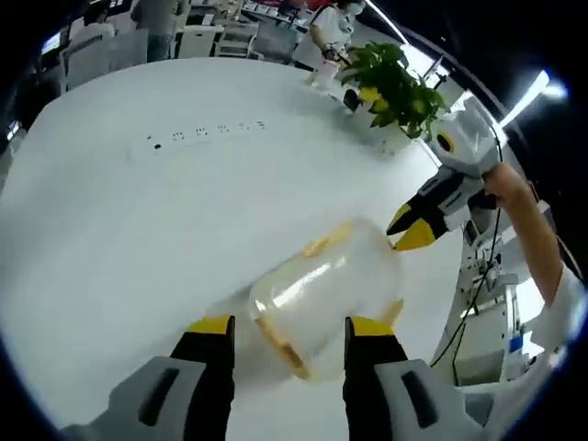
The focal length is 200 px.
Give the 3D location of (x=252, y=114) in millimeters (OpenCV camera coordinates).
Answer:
(-87, -256, 380)

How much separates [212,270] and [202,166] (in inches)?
6.23

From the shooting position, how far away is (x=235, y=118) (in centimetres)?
34.8

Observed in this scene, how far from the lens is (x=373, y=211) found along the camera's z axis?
0.371m

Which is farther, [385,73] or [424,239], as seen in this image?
[385,73]

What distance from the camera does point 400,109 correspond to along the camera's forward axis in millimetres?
405

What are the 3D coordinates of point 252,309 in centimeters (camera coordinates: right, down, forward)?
(-4.2, 8.8, 19.5)

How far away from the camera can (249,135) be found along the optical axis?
0.335 metres

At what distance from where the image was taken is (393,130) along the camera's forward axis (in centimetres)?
46.9

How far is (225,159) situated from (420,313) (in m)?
0.455

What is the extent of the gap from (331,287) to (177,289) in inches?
7.40

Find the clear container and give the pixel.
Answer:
(323, 295)

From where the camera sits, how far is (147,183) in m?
0.211

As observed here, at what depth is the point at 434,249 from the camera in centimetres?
42.5

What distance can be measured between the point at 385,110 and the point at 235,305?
544 mm

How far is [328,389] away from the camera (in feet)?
0.572

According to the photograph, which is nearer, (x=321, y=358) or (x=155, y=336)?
(x=155, y=336)

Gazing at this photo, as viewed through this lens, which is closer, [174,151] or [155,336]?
[155,336]

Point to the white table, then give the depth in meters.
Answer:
(138, 231), 0.180 meters
